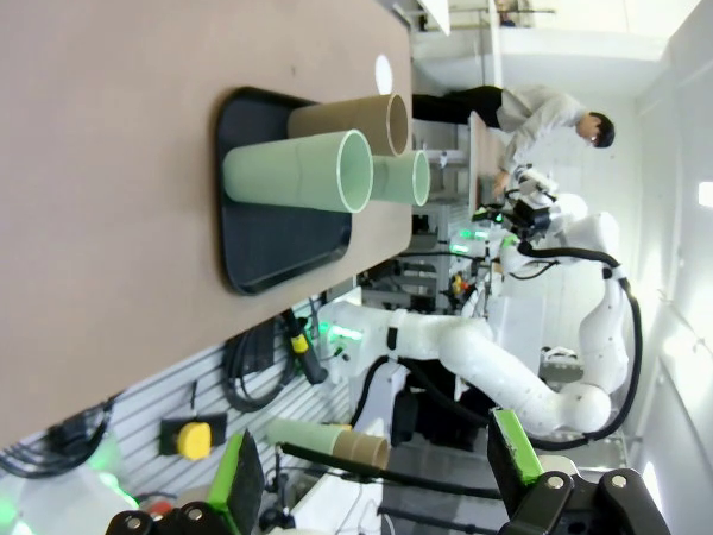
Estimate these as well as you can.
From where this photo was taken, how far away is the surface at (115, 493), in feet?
Approximately 1.4 ft.
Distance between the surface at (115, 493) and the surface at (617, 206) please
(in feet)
Approximately 18.1 ft.
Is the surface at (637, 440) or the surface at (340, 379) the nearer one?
The surface at (340, 379).
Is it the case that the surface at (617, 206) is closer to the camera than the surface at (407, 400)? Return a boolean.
False
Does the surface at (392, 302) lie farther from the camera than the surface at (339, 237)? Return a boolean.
True
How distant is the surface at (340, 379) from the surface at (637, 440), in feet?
Approximately 13.4 ft.
